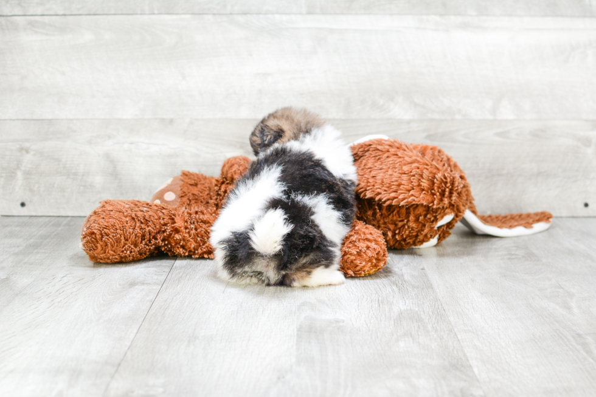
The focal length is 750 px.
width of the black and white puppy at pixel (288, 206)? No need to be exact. The black and white puppy at pixel (288, 206): about 15 cm.
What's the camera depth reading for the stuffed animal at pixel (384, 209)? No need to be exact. 103 cm.
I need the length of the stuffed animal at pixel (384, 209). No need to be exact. I make the stuffed animal at pixel (384, 209) about 63 cm.
